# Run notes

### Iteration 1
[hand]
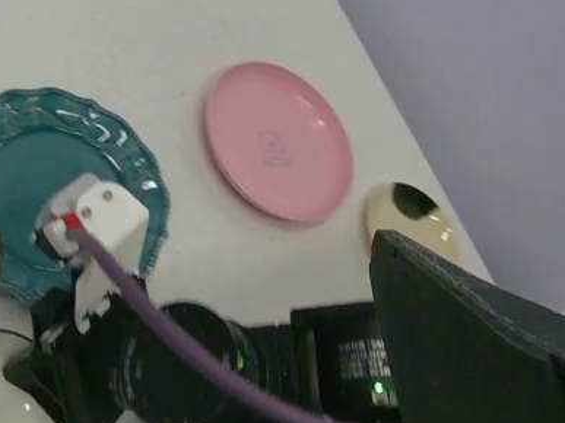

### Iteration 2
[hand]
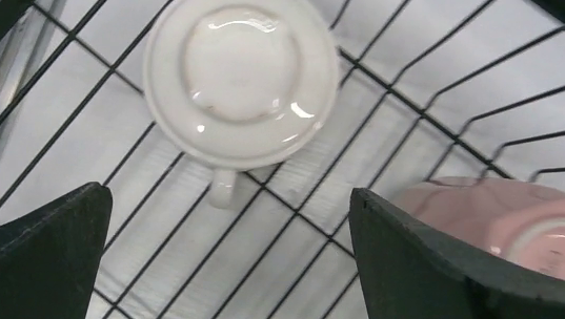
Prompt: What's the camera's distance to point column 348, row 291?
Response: 299 millimetres

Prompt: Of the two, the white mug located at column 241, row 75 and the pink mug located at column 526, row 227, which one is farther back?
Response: the white mug

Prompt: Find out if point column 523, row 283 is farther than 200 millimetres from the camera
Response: no

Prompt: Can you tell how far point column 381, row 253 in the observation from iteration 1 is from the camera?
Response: 144 millimetres

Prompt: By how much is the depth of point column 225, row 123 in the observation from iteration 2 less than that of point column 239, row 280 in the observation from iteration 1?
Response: 403 millimetres

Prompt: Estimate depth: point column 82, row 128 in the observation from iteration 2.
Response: 296 millimetres

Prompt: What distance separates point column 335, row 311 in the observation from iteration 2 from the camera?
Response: 298 millimetres

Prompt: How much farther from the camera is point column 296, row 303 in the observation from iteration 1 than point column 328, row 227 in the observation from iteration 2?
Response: 365 millimetres

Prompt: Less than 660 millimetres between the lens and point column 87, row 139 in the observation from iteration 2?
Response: yes

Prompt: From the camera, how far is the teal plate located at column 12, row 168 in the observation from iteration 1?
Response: 519 millimetres

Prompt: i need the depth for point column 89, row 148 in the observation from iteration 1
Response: 574 millimetres

